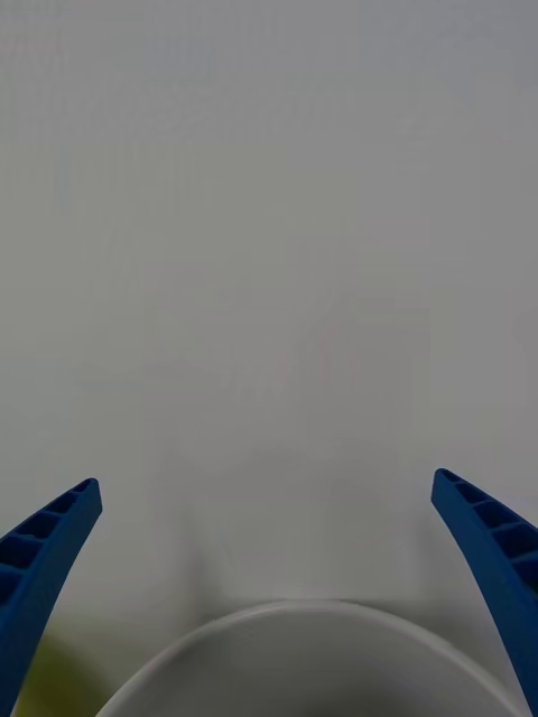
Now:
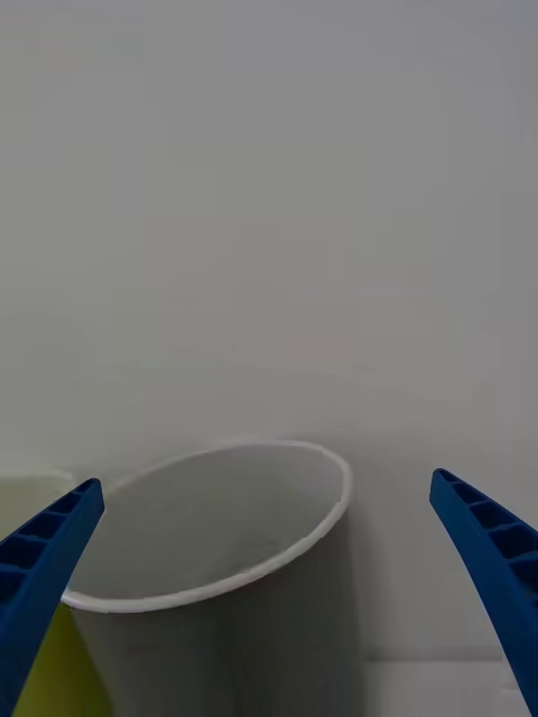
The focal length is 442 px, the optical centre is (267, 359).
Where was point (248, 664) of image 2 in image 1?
out of view
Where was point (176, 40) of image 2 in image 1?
out of view
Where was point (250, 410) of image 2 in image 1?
[331, 553]
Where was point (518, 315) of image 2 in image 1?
out of view
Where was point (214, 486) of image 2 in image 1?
[264, 674]
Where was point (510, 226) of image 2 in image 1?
out of view
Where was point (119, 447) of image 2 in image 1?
[88, 576]
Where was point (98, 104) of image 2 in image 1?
out of view
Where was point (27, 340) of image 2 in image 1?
out of view
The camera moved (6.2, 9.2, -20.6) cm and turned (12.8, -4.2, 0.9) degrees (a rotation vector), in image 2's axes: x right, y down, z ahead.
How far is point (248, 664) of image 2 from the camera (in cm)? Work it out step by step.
In image 1: out of view, so can't triangulate
Depth by eye ≈ 22.4 cm
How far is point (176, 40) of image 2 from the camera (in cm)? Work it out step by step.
In image 1: out of view, so can't triangulate
Depth by eye ≈ 33.1 cm
